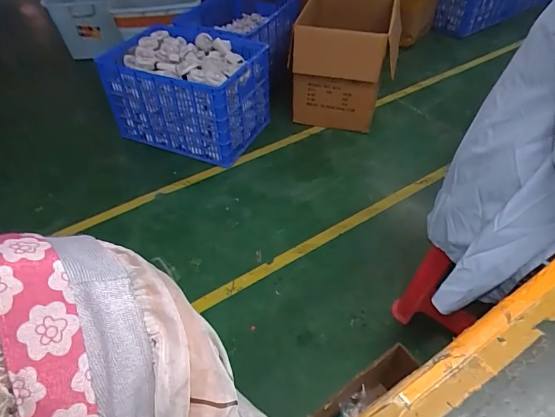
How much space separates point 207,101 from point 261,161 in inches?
15.20

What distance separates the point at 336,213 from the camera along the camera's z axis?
1620 mm

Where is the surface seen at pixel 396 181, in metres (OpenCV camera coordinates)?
(0.524, -0.117, 1.728)

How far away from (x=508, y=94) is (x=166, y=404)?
2.597 feet

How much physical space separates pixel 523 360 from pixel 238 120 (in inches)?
58.05

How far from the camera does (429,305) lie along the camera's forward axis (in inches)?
45.91

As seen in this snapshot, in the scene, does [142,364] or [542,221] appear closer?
[142,364]

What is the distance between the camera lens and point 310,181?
1.685 metres

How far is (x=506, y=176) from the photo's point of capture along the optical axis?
28.46 inches

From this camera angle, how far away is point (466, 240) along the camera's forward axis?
835 mm

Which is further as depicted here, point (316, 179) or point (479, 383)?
point (316, 179)

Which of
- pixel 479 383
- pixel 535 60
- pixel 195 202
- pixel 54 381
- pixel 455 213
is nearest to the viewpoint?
pixel 54 381

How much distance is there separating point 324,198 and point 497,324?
3.952 feet

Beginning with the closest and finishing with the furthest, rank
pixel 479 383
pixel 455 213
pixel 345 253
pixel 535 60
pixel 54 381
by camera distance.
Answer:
1. pixel 54 381
2. pixel 479 383
3. pixel 535 60
4. pixel 455 213
5. pixel 345 253

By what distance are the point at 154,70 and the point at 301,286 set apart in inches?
42.72

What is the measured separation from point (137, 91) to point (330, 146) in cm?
89.7

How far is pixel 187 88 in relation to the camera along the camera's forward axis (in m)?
1.568

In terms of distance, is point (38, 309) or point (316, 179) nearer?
point (38, 309)

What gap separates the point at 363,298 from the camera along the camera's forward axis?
128.9cm

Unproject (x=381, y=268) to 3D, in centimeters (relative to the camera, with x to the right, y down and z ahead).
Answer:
(36.9, 21.0, 138.1)

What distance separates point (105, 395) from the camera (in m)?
0.182

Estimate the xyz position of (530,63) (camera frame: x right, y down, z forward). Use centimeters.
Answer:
(44.2, -25.3, 68.4)

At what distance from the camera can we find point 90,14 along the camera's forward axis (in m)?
2.294
